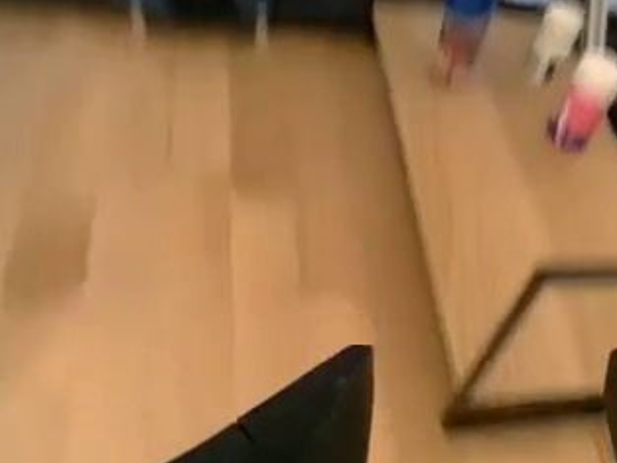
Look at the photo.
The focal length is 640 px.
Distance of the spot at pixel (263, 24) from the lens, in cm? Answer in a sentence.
Relative to the camera, the spot at pixel (263, 24) sits at a depth of 65.7 cm.
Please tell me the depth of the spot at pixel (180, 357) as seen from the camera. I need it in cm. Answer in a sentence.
Seen from the camera, the spot at pixel (180, 357) lies at a depth of 43.8 cm.
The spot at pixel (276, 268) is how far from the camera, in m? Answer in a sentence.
The camera is separated from the spot at pixel (276, 268) by 0.490 m.
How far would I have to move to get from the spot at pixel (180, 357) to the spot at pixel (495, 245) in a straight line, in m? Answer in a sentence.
The spot at pixel (180, 357) and the spot at pixel (495, 245) sit about 0.235 m from each other.
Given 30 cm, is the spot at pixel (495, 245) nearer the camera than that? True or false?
False
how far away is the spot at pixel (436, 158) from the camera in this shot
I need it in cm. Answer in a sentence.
Relative to the camera, the spot at pixel (436, 158) sits at a depth of 51.4 cm.
